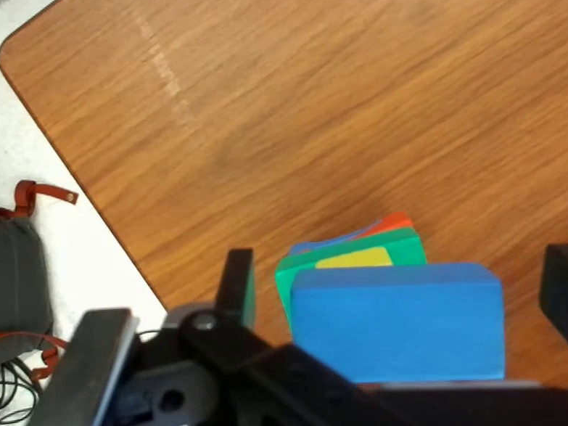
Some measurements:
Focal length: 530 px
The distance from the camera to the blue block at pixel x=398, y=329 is 14 cm.
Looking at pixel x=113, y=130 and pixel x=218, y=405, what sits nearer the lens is pixel x=218, y=405.
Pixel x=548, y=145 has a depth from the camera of 28 cm.
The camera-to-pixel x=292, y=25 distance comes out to 28 cm.
